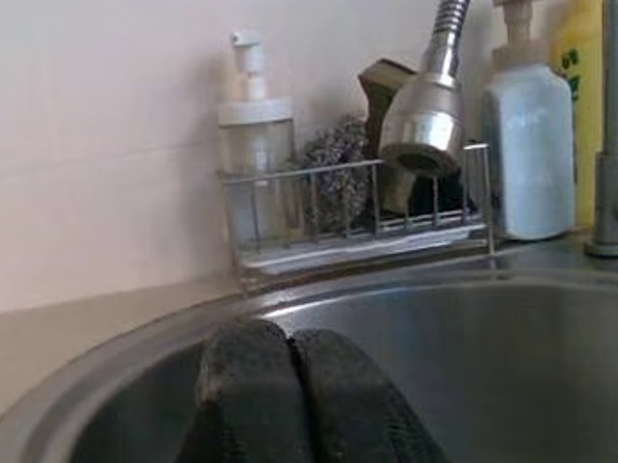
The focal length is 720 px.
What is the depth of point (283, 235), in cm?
53.3
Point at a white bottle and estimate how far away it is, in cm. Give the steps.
Position in the image: (526, 112)
Endpoints: (483, 116), (571, 112)
Apparent size = sqrt((571 - 483)^2 + (116 - 112)^2) = 88 px
Physical size ≈ 6.2 cm
Distance from the camera = focal length * physical size / apparent size = 720 * 6.2 / 88 = 50.7 cm
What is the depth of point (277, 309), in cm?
48.8
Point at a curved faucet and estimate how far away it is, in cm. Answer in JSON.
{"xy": [423, 135], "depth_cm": 31.7}
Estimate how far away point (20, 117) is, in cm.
53.3
